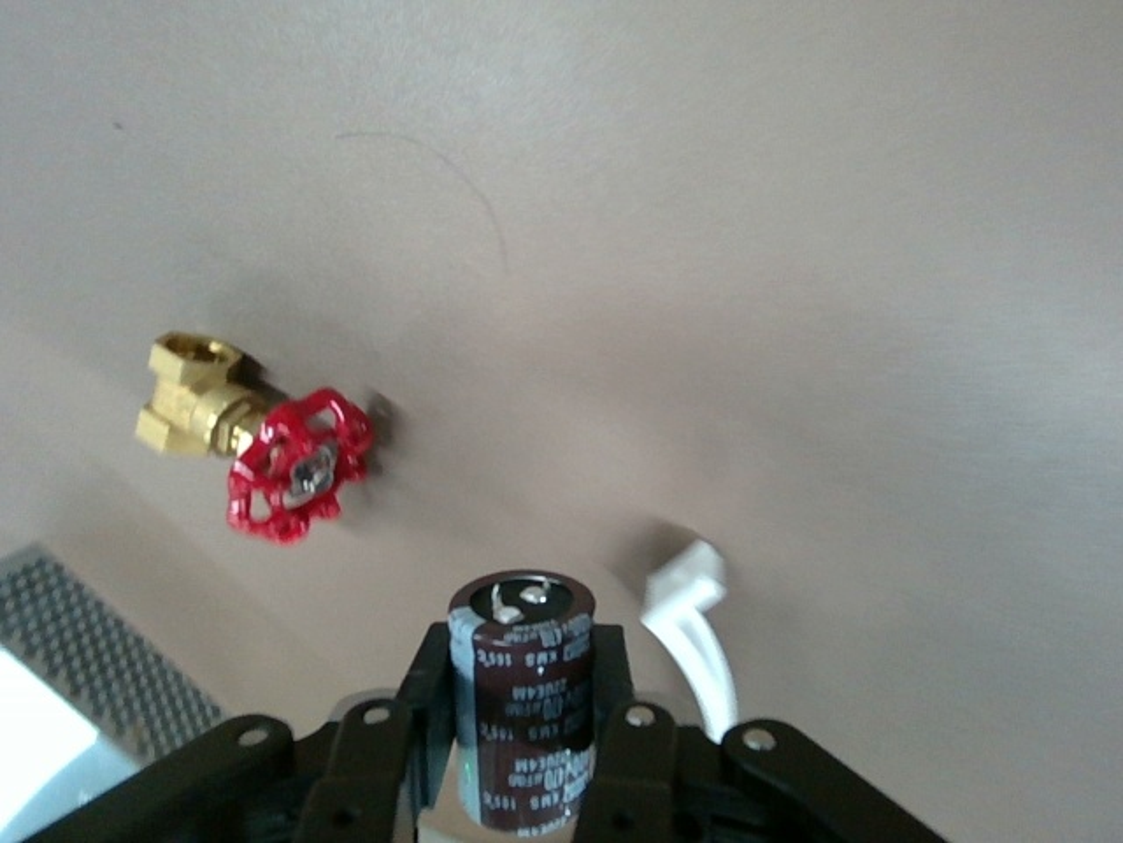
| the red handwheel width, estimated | 5 cm |
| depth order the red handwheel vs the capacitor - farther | the red handwheel |
